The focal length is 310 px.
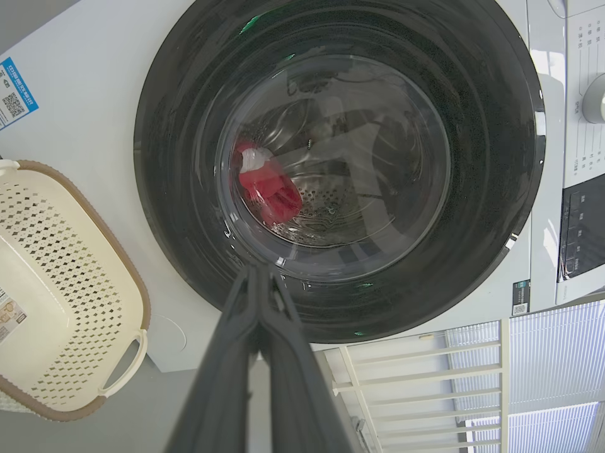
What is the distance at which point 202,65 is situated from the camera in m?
0.298

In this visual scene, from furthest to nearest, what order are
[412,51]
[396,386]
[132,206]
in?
[396,386], [132,206], [412,51]

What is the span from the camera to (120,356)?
39.1 cm

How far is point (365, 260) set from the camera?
0.448 metres

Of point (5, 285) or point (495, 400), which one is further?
point (495, 400)

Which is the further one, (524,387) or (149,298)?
(524,387)

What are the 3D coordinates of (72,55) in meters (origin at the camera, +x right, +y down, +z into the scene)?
(-0.272, -0.204, 0.320)

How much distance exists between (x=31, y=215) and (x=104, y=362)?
0.227 m

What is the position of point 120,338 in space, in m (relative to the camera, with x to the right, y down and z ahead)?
(-0.263, 0.163, 0.414)

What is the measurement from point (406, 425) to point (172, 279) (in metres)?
1.511

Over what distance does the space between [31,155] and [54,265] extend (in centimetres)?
16.5

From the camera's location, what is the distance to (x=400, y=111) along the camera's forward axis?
1.187ft

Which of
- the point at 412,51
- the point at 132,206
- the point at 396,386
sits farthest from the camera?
the point at 396,386

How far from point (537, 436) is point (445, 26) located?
2.182 metres

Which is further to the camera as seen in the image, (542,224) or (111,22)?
(542,224)

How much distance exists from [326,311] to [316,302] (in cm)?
1.7

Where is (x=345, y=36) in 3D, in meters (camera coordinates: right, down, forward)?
(0.043, -0.191, 0.305)

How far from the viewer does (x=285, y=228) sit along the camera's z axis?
497mm

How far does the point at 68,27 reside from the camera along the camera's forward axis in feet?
1.007

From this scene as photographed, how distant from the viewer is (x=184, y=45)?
0.946 ft

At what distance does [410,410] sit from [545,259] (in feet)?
4.338

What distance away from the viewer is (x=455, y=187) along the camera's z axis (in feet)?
1.211

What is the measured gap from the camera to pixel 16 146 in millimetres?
373
